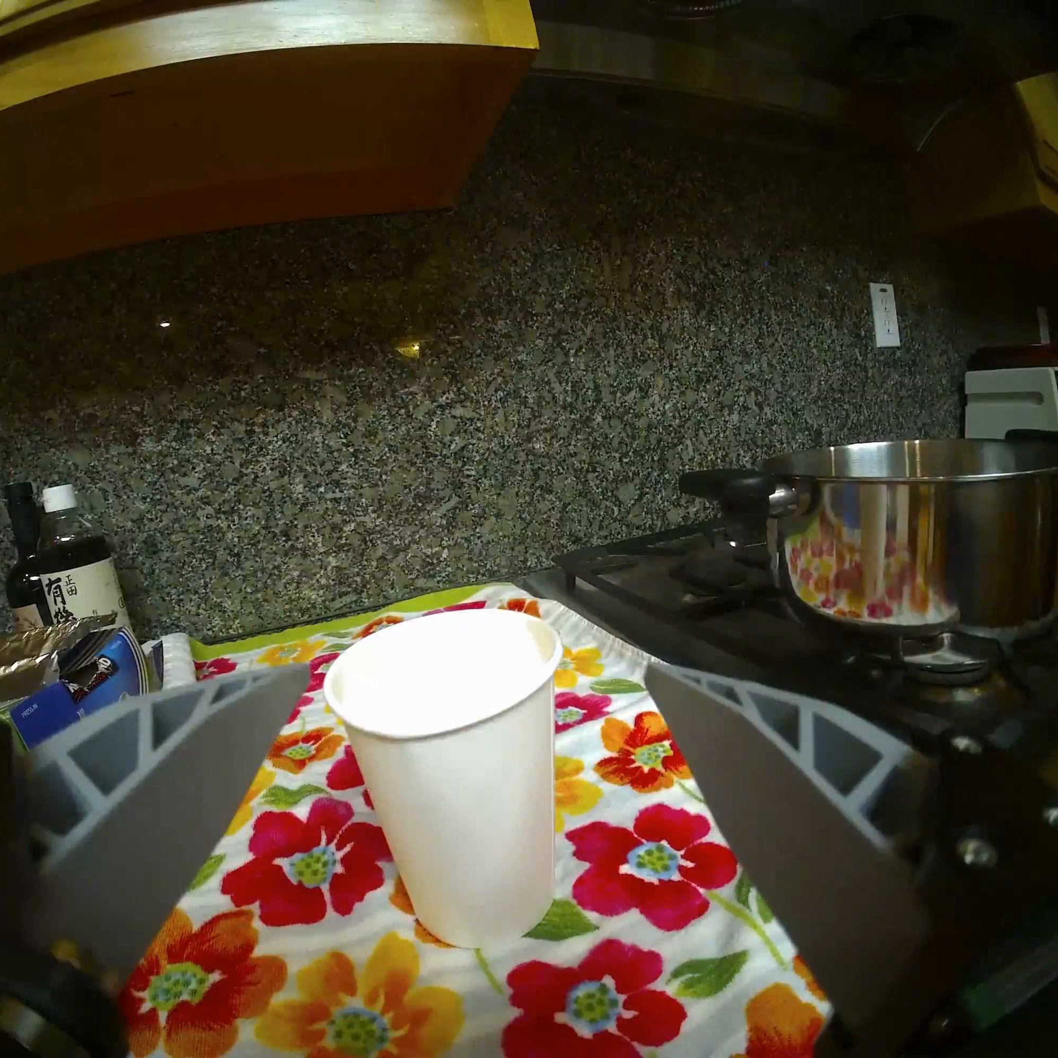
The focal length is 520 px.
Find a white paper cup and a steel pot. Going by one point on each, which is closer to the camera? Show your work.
White paper cup: pixel (440, 699), depth ≈ 21.0 cm
Steel pot: pixel (895, 538), depth ≈ 23.5 cm
Comparison: 21.0 < 23.5
Answer: white paper cup
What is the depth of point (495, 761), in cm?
15.1
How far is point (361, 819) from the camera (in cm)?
25.6
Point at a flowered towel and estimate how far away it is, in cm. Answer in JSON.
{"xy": [293, 949], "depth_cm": 17.9}
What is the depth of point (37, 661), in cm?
29.6
